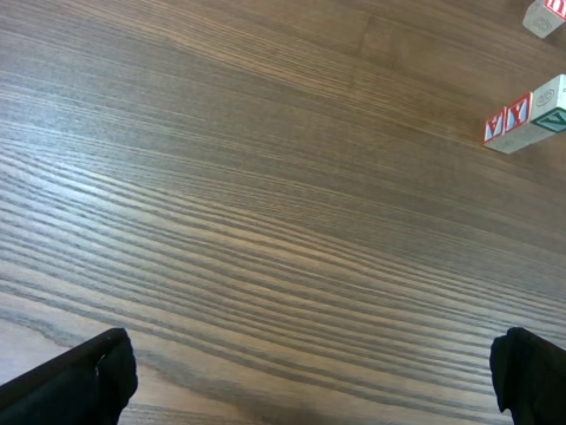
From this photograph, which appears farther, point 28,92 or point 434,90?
point 434,90

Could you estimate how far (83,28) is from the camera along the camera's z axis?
32.0 cm

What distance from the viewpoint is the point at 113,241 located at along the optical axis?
0.952 feet

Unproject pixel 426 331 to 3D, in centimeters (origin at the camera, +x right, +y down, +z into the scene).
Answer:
(12.1, 10.0, 31.2)

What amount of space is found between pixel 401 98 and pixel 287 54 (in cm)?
11.4

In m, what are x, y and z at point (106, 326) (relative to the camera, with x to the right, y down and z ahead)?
(-0.122, 0.080, 0.278)

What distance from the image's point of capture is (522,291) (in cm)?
33.2

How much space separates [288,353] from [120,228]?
15.6cm

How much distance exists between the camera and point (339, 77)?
0.347m

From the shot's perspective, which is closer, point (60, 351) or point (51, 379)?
point (51, 379)

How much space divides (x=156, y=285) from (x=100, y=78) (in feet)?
0.550

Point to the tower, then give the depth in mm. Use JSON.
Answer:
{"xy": [539, 115], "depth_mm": 287}

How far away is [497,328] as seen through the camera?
0.322m

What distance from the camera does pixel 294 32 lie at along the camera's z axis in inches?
13.75

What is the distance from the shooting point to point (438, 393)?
303mm

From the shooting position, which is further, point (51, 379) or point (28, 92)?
point (28, 92)

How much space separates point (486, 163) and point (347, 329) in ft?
0.687

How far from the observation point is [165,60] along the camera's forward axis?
32.5cm
